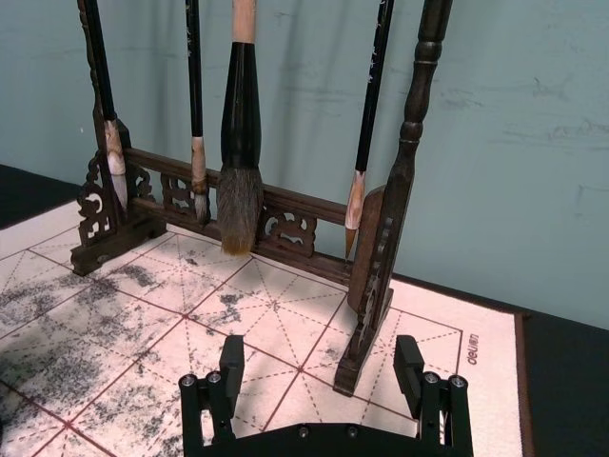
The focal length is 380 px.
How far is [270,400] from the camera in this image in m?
0.234

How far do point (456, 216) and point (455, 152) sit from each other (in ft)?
0.191

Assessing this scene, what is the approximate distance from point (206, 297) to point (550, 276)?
300 millimetres

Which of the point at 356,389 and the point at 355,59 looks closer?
the point at 356,389

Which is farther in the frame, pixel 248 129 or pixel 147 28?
pixel 147 28

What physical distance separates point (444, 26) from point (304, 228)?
153 mm

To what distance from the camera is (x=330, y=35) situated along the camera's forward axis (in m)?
0.319

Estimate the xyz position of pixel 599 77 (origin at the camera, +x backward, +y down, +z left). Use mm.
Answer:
(-263, -107, -211)

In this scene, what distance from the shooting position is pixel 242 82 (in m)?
0.218

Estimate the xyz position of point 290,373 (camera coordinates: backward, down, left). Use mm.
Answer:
(-253, 98, 8)

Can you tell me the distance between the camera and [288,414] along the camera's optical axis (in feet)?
0.743

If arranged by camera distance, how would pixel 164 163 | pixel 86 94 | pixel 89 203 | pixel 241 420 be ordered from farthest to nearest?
pixel 86 94 > pixel 89 203 > pixel 164 163 > pixel 241 420

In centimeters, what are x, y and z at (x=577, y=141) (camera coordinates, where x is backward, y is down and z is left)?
(-28.4, -6.7, -21.0)

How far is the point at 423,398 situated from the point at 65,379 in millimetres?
224

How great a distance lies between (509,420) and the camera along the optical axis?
232 mm

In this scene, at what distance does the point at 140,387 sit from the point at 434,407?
18.8cm

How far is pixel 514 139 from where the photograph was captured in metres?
0.298

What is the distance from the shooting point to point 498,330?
0.998 ft

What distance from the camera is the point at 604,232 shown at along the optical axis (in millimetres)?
300

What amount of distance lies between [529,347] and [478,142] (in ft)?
0.550

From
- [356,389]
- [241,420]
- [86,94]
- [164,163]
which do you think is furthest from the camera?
[86,94]

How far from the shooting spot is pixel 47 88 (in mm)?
459
